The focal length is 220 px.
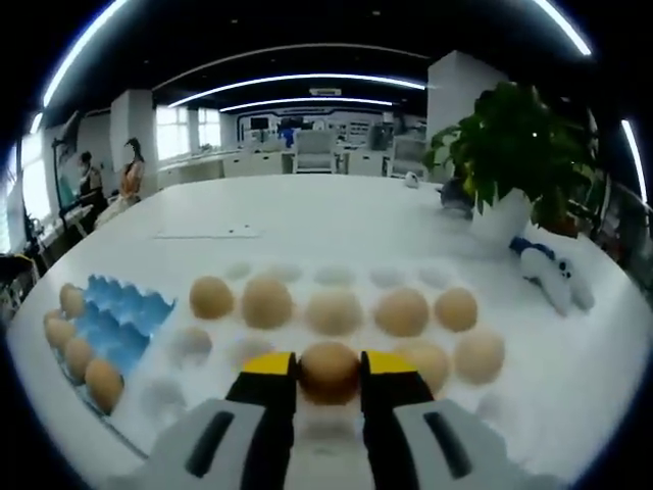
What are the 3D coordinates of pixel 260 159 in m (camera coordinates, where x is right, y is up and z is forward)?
(-0.806, 1.092, 2.257)

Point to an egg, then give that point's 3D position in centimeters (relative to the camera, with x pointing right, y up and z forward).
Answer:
(329,371), at (0.0, -6.0, 9.7)

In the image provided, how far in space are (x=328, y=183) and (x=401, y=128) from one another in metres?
6.539

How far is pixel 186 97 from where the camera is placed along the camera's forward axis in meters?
3.410

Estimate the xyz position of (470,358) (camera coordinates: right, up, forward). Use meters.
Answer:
(0.095, -0.071, 0.108)

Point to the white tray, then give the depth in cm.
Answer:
(386, 345), 13.5 cm

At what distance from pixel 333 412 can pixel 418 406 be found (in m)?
0.065

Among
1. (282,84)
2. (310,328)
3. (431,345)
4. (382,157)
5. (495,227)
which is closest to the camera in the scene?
(431,345)

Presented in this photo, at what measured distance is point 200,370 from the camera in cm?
11.0

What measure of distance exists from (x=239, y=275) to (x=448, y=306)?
0.202 meters

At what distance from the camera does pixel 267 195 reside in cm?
58.1

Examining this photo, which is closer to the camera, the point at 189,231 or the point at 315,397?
the point at 315,397

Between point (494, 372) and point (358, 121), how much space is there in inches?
293.48

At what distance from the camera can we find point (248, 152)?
7.375 ft

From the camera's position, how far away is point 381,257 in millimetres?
299

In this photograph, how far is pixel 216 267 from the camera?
26.7 centimetres

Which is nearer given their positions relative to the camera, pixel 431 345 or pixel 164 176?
pixel 431 345

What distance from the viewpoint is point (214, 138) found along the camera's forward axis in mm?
5370

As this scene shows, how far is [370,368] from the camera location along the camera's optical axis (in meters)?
0.085
